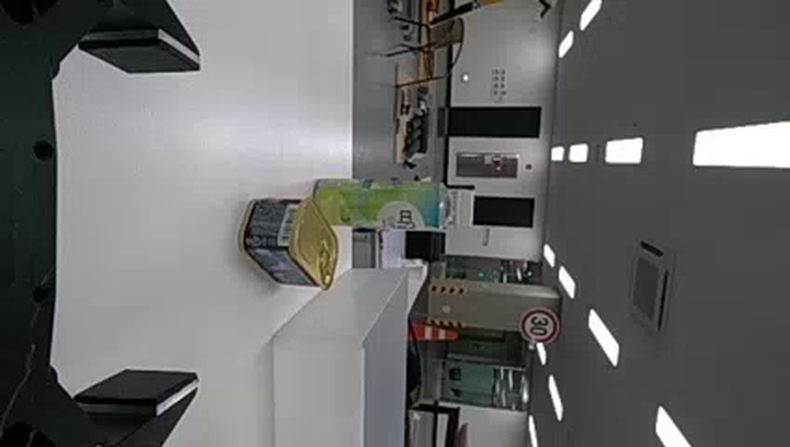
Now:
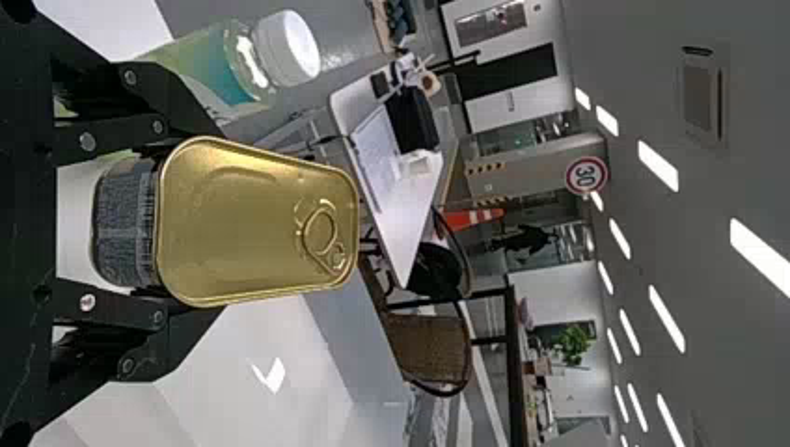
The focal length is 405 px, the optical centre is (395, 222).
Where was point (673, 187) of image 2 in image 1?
[613, 361]
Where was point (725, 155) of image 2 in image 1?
[661, 345]
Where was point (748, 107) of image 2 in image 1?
[684, 309]
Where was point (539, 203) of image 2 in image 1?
[486, 339]
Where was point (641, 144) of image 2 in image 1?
[592, 313]
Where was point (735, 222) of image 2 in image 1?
[662, 411]
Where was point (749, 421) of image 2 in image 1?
out of view
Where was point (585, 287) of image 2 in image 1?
[512, 437]
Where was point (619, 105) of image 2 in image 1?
[579, 271]
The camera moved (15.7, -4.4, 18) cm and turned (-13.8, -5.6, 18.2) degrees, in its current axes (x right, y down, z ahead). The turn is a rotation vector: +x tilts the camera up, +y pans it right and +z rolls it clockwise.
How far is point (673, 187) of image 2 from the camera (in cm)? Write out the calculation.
Same point in image 1: (613, 361)
Lens distortion: small
With the camera's turn undone = (613, 361) rotated by (13.8, 5.6, -18.2) degrees = (677, 183)
Parallax in x = 677 - 673 = 4 px, too small to triangulate
Estimated depth ~ 431.5 cm
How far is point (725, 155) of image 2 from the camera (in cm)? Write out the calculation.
Same point in image 1: (661, 345)
Lens distortion: small
With the camera's turn undone = (661, 345) rotated by (13.8, 5.6, -18.2) degrees = (727, 151)
Parallax in y = 151 - 155 = -4 px, too small to triangulate
Estimated depth ~ 323.2 cm
